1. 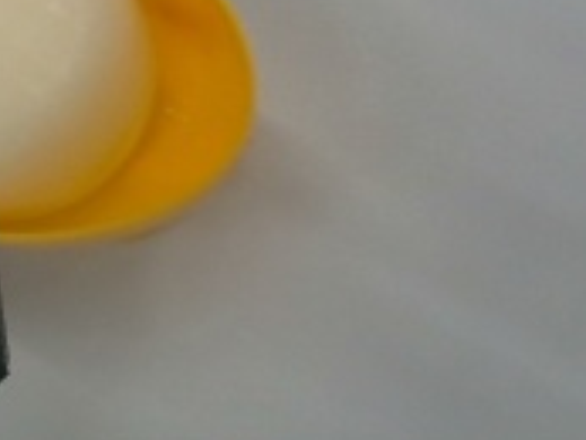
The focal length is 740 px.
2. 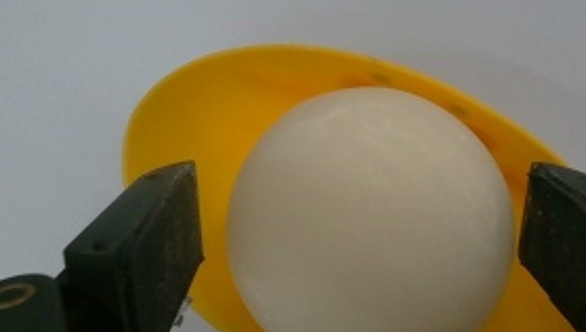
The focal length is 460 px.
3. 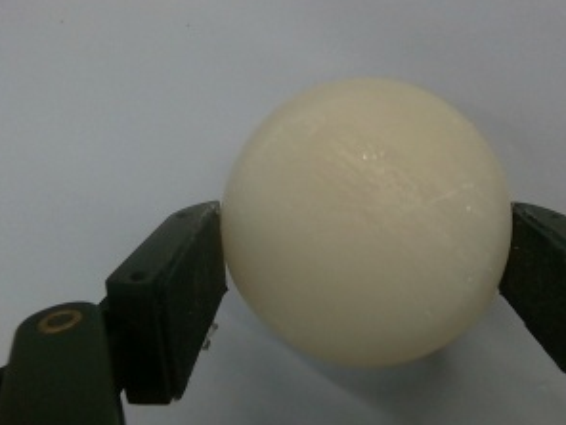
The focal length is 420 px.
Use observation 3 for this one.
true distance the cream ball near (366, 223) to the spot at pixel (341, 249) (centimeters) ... 0.7
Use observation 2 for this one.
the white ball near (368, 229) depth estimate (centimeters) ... 7.6
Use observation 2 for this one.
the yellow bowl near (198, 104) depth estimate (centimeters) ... 12.3
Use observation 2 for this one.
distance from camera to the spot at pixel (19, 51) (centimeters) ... 20.6
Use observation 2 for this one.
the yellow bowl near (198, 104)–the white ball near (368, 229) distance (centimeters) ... 6.6
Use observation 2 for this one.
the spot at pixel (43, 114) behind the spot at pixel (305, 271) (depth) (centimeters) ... 11.9
